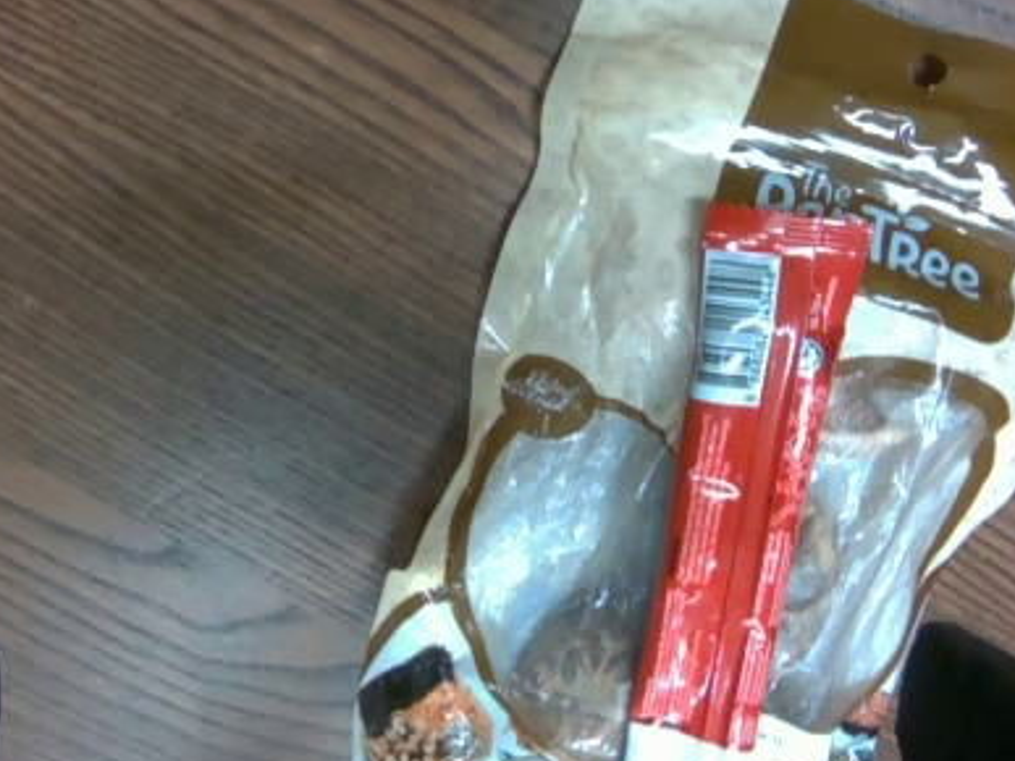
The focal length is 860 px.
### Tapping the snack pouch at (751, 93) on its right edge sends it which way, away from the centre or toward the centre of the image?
toward the centre

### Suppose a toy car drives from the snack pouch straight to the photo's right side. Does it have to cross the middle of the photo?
no

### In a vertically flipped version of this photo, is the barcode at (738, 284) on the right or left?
right

